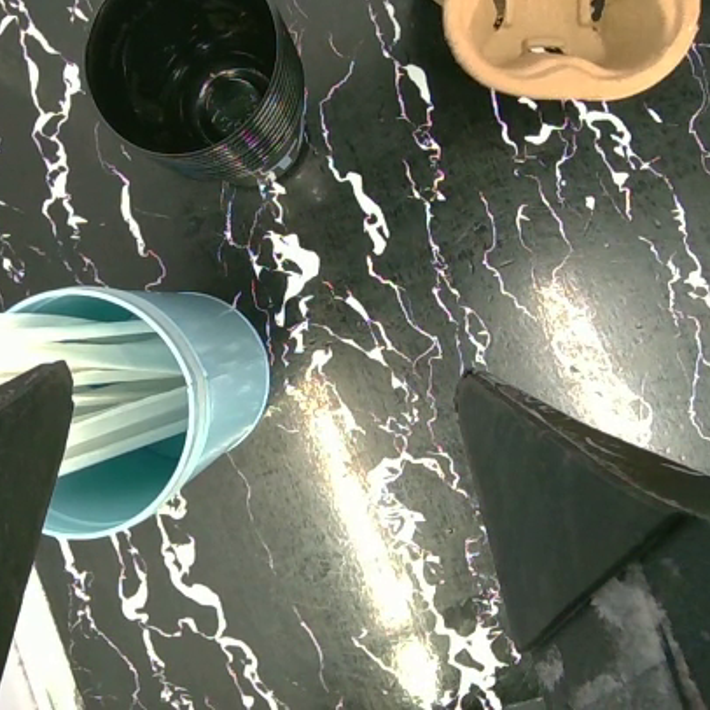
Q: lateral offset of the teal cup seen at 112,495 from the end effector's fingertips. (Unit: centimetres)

7.4 centimetres left

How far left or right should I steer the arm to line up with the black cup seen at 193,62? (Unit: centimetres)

4.2 centimetres left

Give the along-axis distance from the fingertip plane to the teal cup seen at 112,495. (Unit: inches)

around 2.1 inches

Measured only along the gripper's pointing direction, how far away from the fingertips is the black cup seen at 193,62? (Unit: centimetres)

around 24.7 centimetres

